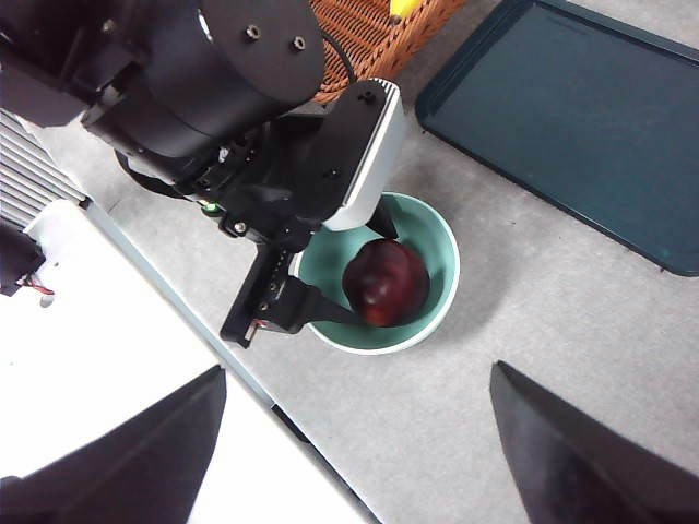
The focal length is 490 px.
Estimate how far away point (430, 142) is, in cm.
43.1
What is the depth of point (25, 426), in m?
0.447
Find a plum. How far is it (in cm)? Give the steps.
Pixel: (384, 282)
Edges: (360, 316), (415, 251)
Size in the image = √((415 − 360)² + (316 − 251)²) = 85 px
True size ≈ 6.1 cm
Depth = focal length × true size / size in the image = 490 × 6.1 / 85 = 35.2 cm
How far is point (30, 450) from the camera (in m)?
0.437
